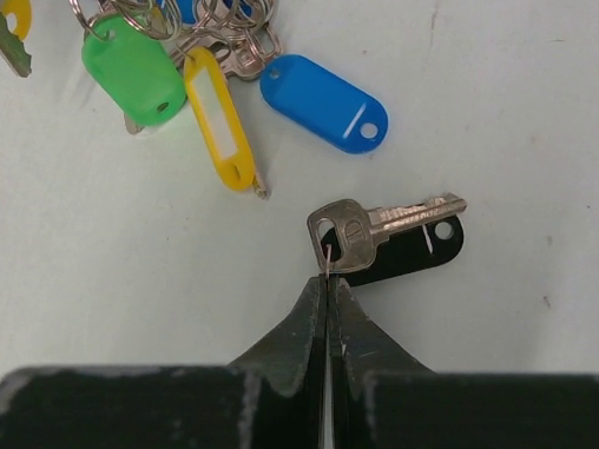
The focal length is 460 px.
the surface at x=158, y=26 camera range	0.156 m
the surface at x=459, y=212 camera range	0.159 m
the surface at x=143, y=157 camera range	0.178 m
the surface at x=117, y=46 camera range	0.152 m
the surface at x=405, y=58 camera range	0.176 m
the surface at x=389, y=270 camera range	0.154 m
viewer distance to the surface at x=322, y=281	0.151 m
